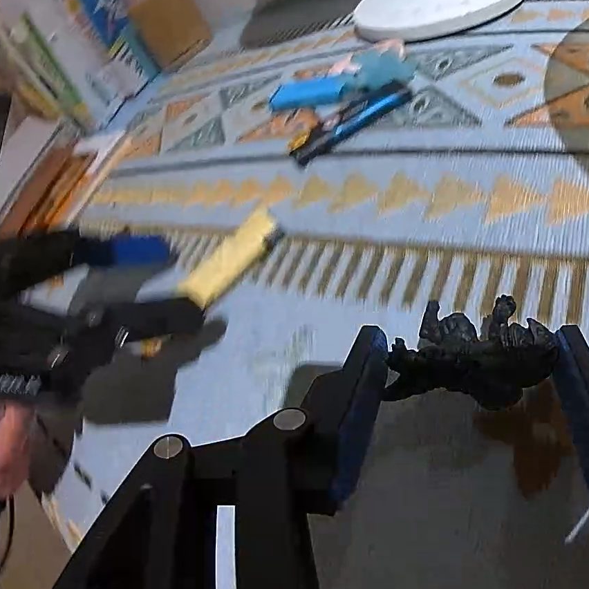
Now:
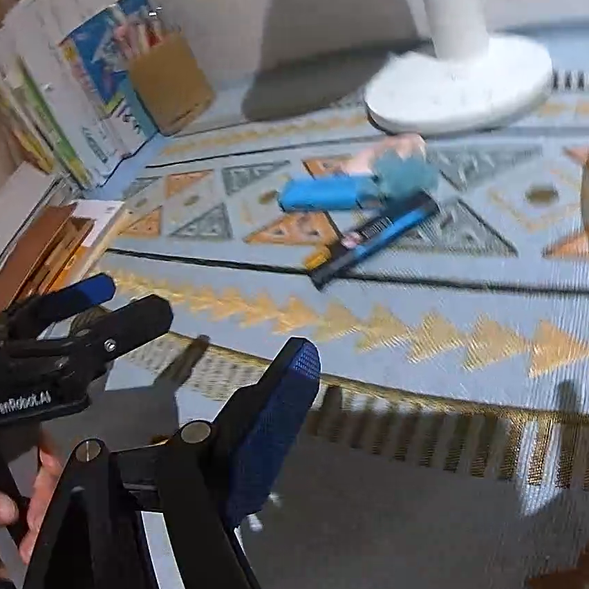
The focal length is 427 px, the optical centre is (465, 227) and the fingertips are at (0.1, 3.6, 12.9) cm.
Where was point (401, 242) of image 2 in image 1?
[377, 124]
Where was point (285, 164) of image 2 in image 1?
[277, 77]
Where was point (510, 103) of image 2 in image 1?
[486, 11]
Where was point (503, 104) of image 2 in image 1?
[479, 11]
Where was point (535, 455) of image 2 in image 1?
[487, 289]
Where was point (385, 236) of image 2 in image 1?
[361, 117]
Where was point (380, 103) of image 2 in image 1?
[365, 17]
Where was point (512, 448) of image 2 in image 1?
[466, 282]
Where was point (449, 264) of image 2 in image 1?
[419, 136]
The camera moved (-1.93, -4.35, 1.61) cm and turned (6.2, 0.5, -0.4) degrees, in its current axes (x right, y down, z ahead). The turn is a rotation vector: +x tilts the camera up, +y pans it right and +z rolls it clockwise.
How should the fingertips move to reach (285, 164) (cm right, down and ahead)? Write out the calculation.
Match in image 1: (277, 77)
Lens distortion: too large to triangulate
Depth by eye ≈ 32.6 cm
Right of the camera ≈ -14.8 cm
Down from the camera ≈ -5.2 cm
From the fingertips = (right, down, depth) - fingertips = (-14.8, -5.2, 32.6) - (0.1, 3.6, 12.9) = (-14.9, -8.8, 19.7) cm
Between the fingers? no
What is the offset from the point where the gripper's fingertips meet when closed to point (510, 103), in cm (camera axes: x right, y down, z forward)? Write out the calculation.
Match in image 1: (486, 11)
Lens distortion: too large to triangulate
Depth by eye ≈ 28.9 cm
Right of the camera ≈ 3.1 cm
Down from the camera ≈ -8.7 cm
From the fingertips = (right, down, depth) - fingertips = (3.1, -8.7, 28.9) - (0.1, 3.6, 12.9) = (3.0, -12.3, 16.0) cm
Between the fingers? no
